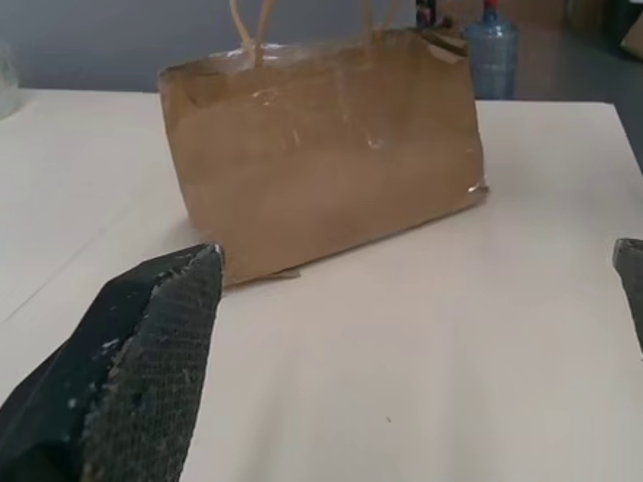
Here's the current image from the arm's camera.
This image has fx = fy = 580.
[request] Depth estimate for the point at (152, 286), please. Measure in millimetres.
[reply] 78
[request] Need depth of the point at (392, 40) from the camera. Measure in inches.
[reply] 14.2
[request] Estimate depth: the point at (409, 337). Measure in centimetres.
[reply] 31.3
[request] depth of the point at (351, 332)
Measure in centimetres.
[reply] 32.2
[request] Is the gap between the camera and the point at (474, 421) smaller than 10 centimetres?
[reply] No
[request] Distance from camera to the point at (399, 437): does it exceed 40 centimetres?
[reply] No
